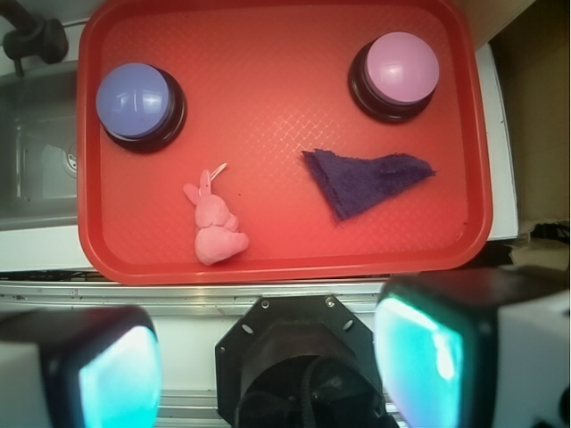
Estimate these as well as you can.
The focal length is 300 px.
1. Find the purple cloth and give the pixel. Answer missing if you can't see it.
366,180
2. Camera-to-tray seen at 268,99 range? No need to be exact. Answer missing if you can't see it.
Roughly 30 centimetres.
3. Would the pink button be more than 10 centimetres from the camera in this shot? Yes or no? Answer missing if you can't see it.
Yes.
